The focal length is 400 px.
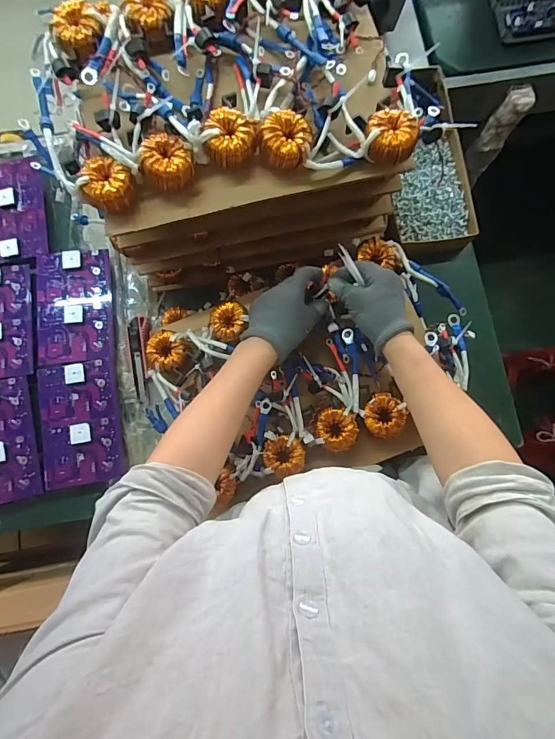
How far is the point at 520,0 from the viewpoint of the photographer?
773 mm

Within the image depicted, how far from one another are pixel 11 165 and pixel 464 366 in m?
0.873

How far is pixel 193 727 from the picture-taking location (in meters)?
0.205

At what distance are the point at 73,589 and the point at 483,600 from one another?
293 mm

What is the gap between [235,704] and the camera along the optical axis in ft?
0.695

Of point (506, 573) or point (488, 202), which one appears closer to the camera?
point (506, 573)

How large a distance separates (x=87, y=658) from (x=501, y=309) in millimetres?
1877

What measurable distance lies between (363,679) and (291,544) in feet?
0.364

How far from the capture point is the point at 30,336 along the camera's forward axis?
2.246 ft

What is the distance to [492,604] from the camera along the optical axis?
265 mm

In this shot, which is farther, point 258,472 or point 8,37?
point 8,37

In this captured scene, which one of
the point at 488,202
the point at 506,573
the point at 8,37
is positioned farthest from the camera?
the point at 488,202

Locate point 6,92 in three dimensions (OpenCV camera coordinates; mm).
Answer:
(-627, -643, 920)

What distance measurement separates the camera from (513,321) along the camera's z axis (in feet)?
5.597

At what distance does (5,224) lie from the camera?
0.716m

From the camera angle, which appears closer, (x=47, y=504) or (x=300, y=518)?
(x=300, y=518)

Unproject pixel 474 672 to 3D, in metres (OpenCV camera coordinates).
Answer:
(0.111, 0.172, 0.225)

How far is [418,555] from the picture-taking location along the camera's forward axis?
30.4cm

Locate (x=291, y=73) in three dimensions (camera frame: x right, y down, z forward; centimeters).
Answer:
(1.6, -35.9, 48.1)

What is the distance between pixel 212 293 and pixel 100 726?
601mm

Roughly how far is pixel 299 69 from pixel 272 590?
1.846 feet

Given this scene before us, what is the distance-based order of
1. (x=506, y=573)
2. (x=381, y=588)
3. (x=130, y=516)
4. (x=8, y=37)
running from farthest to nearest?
(x=8, y=37) > (x=130, y=516) > (x=506, y=573) > (x=381, y=588)

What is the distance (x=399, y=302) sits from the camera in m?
0.481
